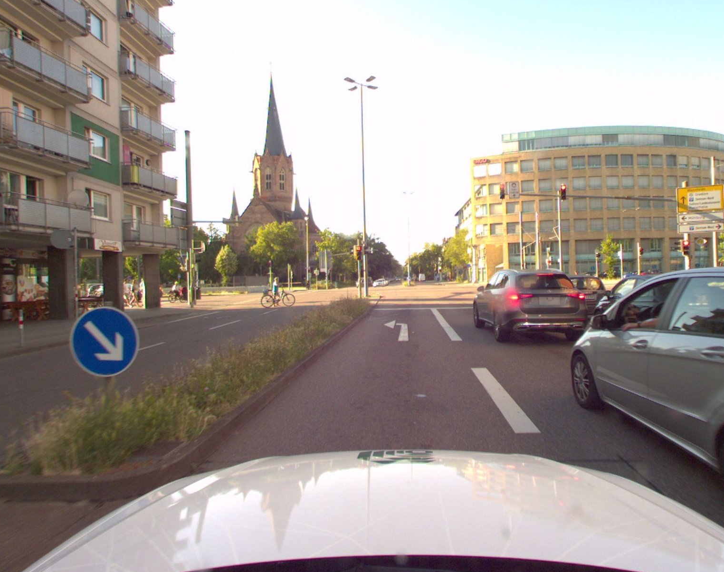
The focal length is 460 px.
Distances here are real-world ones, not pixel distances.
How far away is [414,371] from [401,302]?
1733cm

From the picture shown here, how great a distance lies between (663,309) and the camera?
11.8 feet

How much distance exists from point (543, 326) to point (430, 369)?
3664 mm

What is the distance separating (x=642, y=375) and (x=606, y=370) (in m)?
0.76

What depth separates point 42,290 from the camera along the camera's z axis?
22904mm

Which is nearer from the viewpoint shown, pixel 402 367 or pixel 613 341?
pixel 613 341

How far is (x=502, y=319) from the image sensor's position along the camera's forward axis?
976 centimetres

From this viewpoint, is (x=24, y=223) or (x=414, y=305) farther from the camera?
(x=414, y=305)

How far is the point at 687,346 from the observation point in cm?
316

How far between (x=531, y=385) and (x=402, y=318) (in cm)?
1011

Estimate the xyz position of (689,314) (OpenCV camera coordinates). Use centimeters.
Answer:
(280, 24, 375)

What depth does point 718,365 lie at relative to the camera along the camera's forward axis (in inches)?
113

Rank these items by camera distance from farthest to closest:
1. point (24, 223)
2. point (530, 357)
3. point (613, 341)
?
point (24, 223) > point (530, 357) > point (613, 341)

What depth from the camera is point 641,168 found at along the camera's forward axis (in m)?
74.0

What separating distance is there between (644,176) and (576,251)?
55.6 feet

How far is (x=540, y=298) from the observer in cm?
942

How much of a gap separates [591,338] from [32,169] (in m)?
21.2

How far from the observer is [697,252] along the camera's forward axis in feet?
249

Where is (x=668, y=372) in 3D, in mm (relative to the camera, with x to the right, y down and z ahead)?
(2336, 645, 3359)

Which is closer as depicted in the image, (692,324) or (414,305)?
(692,324)

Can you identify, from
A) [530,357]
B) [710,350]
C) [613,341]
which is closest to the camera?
[710,350]

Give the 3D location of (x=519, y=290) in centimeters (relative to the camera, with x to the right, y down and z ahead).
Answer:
(338, 9, 955)

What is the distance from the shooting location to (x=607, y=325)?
4.53 meters
